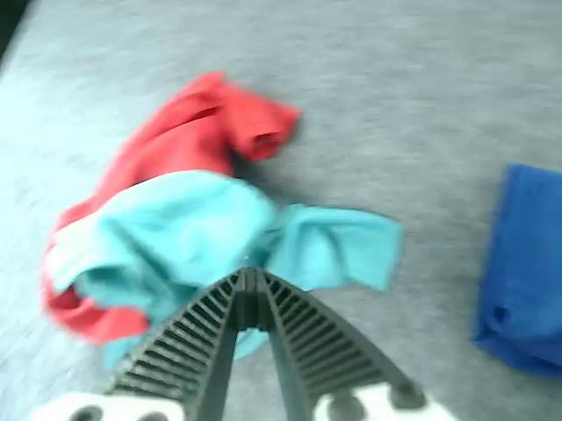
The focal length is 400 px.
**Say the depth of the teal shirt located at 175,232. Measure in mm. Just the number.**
259

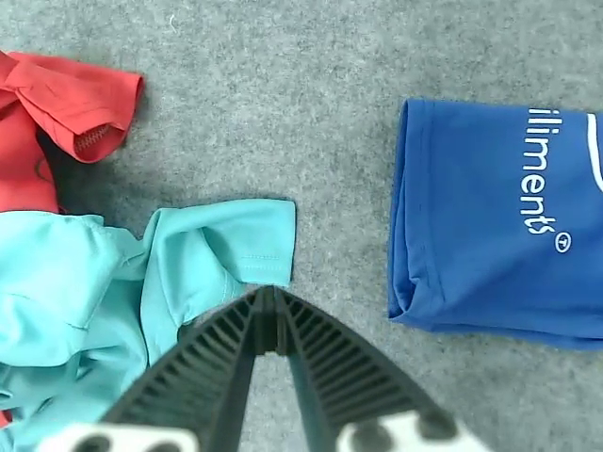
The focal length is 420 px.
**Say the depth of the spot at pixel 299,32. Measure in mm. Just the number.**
294

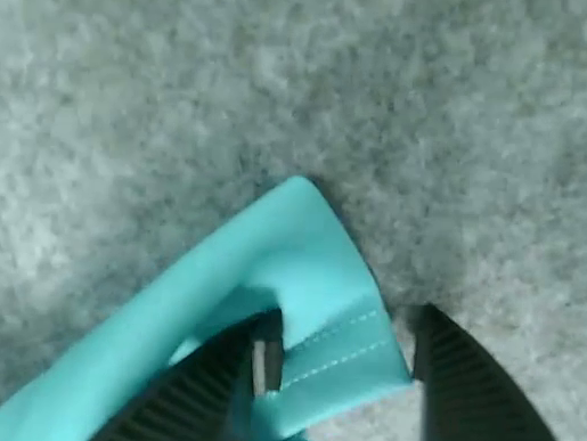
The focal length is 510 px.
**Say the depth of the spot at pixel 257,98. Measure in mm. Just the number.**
99

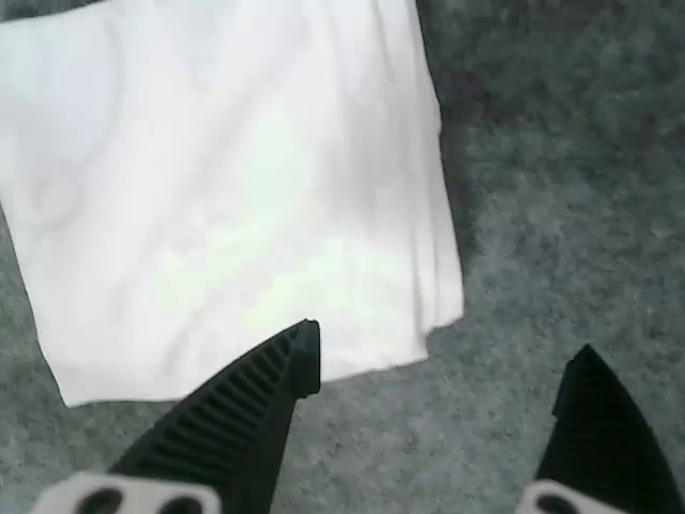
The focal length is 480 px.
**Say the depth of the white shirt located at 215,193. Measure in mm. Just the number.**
175

